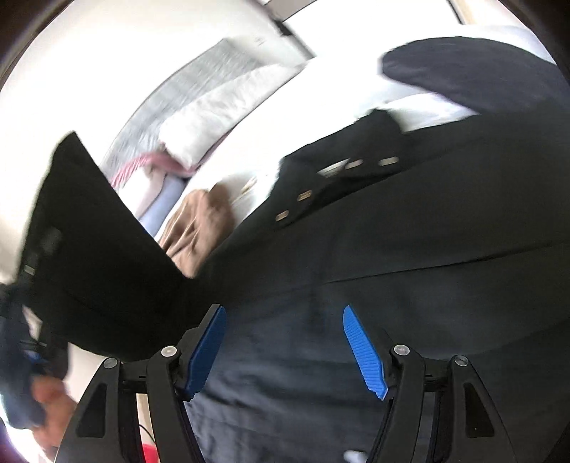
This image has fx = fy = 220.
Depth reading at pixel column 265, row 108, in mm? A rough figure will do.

898 mm

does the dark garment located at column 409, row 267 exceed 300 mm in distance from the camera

no

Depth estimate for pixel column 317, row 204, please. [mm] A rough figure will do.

272 mm

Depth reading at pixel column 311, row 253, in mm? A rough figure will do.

240 mm

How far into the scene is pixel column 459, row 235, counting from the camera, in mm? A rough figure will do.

129 mm

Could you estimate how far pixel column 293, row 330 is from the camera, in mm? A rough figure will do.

209 mm

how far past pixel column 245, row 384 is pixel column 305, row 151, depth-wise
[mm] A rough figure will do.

151 mm

